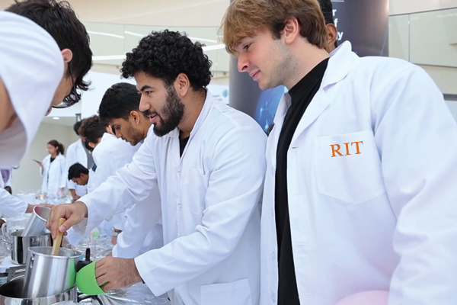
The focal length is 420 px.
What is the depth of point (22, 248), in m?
1.599
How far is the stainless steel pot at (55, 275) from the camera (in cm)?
102.9
